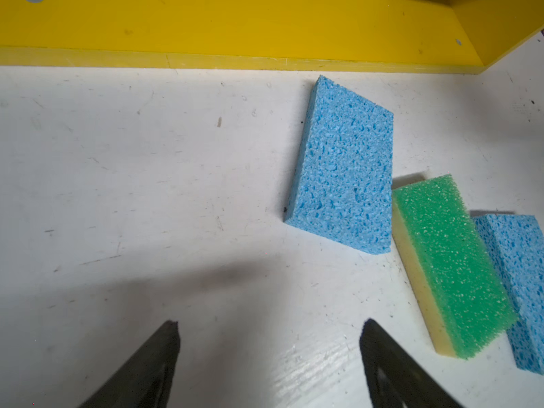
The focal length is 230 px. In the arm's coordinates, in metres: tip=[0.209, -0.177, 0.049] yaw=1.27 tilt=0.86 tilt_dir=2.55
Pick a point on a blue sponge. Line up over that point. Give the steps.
Blue sponge: at (341, 194)
Going straight down, the gripper lands at: (242, 319)
Offset right in the image ~ 0.065 m
Offset up in the image ~ 0.073 m
Image right, in the arm's axes = (cos(yaw), sin(yaw)) = (cos(1.27), sin(1.27)) = (0.296, 0.955)
Image up, in the arm's axes = (-sin(yaw), cos(yaw)) = (-0.955, 0.296)
Move = offset right * image right + offset up * image up = 0.065 * (0.296, 0.955) + 0.073 * (-0.955, 0.296) = (-0.050, 0.084) m
Target = tip + move = (0.209, -0.177) + (-0.050, 0.084) = (0.159, -0.093) m
Distance to move = sqrt((-0.050)**2 + 0.084**2) = 0.098 m
Already lined up (within 0.02 m)? 0.098 >= 0.02, so no
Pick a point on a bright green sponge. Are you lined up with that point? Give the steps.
Bright green sponge: at (465, 306)
Going straight down, the gripper lands at: (242, 319)
Offset right in the image ~ 0.156 m
Offset up in the image ~ 0.002 m
Image right, in the arm's axes = (cos(yaw), sin(yaw)) = (cos(1.27), sin(1.27)) = (0.296, 0.955)
Image up, in the arm's axes = (-sin(yaw), cos(yaw)) = (-0.955, 0.296)
Move = offset right * image right + offset up * image up = 0.156 * (0.296, 0.955) + 0.002 * (-0.955, 0.296) = (0.044, 0.150) m
Target = tip + move = (0.209, -0.177) + (0.044, 0.150) = (0.253, -0.027) m
Distance to move = sqrt(0.044**2 + 0.150**2) = 0.156 m
Lined up (within 0.02 m)? 0.156 >= 0.02, so no
